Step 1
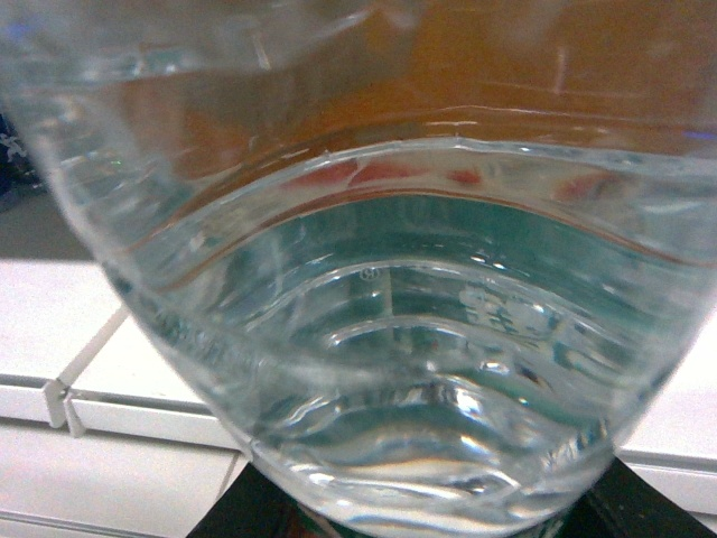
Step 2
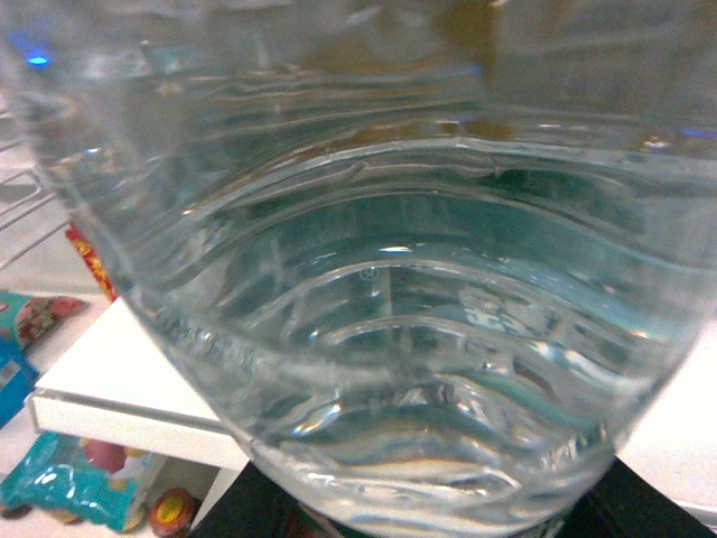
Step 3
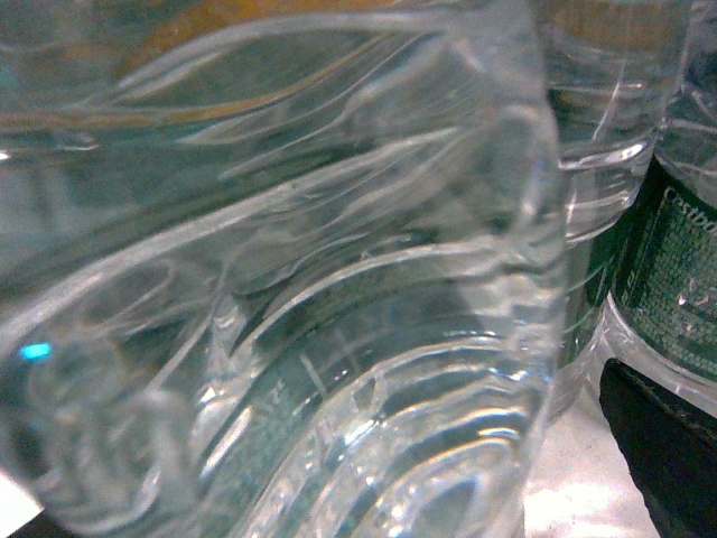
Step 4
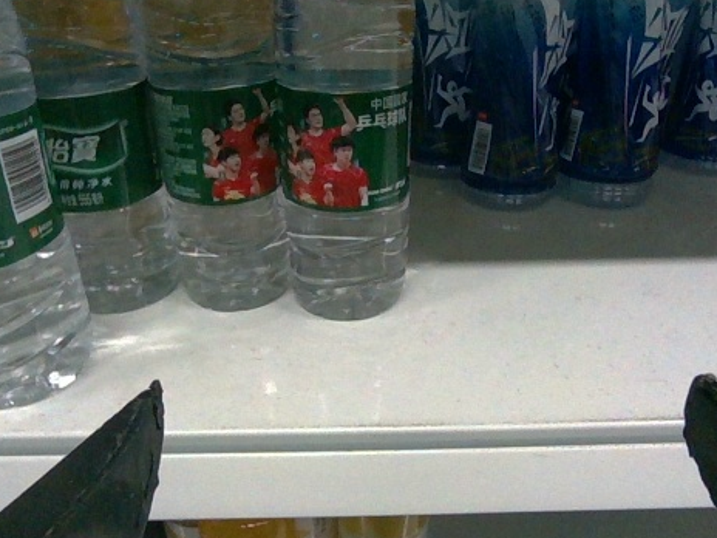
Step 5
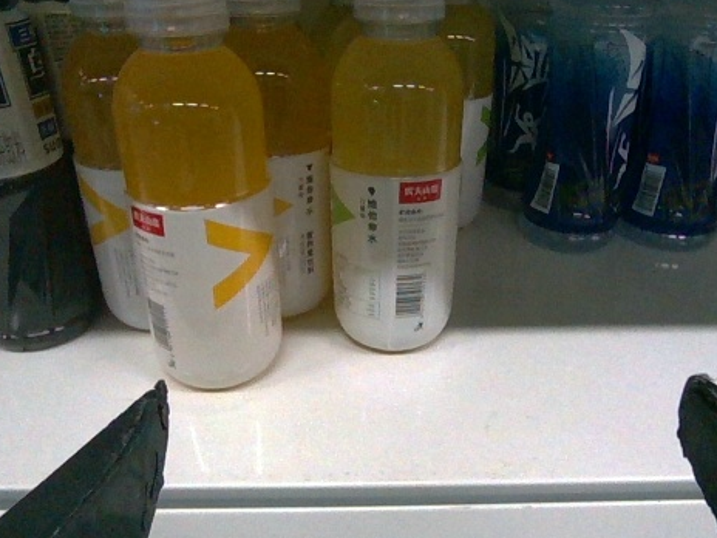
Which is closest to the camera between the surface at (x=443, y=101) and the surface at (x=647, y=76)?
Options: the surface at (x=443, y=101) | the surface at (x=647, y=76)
the surface at (x=443, y=101)
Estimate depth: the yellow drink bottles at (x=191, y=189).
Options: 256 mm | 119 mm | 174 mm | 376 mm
256 mm
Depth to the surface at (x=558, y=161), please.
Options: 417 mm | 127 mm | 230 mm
417 mm
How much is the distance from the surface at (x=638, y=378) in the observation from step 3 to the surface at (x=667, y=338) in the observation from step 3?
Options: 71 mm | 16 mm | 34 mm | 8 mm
34 mm
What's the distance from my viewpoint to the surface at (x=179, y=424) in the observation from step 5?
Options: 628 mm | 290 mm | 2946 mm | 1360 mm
290 mm
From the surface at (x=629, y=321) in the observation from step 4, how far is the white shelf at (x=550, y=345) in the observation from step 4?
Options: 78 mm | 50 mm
50 mm
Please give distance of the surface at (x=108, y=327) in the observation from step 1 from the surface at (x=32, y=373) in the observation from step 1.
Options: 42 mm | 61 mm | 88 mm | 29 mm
61 mm
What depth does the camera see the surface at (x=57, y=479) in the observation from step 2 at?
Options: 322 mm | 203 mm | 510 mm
510 mm
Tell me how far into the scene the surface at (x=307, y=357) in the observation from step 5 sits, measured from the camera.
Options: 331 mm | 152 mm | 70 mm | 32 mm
331 mm
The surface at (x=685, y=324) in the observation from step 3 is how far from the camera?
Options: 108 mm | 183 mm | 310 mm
108 mm
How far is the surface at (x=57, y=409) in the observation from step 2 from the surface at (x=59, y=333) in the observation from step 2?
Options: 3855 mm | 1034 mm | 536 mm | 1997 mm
536 mm
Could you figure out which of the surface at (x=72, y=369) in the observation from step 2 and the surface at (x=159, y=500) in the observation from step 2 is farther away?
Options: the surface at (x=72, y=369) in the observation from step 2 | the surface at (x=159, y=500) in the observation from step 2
the surface at (x=159, y=500) in the observation from step 2
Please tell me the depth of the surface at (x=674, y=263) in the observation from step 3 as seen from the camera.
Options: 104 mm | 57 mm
104 mm
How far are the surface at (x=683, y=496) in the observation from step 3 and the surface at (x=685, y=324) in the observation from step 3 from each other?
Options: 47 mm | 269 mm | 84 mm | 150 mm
47 mm
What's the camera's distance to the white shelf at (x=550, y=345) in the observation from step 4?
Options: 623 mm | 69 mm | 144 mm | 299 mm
299 mm
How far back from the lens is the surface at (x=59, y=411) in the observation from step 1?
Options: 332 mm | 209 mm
332 mm
